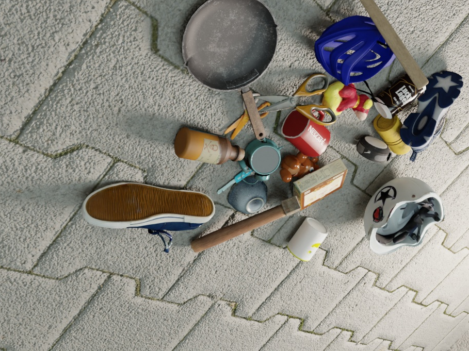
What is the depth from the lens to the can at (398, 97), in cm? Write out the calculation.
Opposite edges: (391, 114), (425, 87)
Physical size parallel to the image plane ≈ 11.6 cm
Apparent size = √((425 − 391)² + (114 − 87)²) = 43 px
Focal length ≈ 470 px
Depth = focal length × physical size ÷ apparent size = 470 × 11.6 ÷ 43 = 126.8 cm
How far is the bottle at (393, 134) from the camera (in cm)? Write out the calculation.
Opposite edges: (379, 114), (404, 154)
Physical size parallel to the image plane ≈ 13.4 cm
Apparent size = √((404 − 379)² + (154 − 114)²) = 47 px
Depth = focal length × physical size ÷ apparent size = 470 × 13.4 ÷ 47 = 134.0 cm
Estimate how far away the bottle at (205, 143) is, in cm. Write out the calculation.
Opposite edges: (174, 139), (244, 157)
Physical size parallel to the image plane ≈ 16.0 cm
Apparent size = √((244 − 174)² + (157 − 139)²) = 72 px
Depth = focal length × physical size ÷ apparent size = 470 × 16.0 ÷ 72 = 104.4 cm
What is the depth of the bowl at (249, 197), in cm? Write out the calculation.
Opposite edges: (227, 195), (267, 195)
Physical size parallel to the image plane ≈ 10.2 cm
Apparent size = 267 − 227 = 40 px
Depth = focal length × physical size ÷ apparent size = 470 × 10.2 ÷ 40 = 119.8 cm
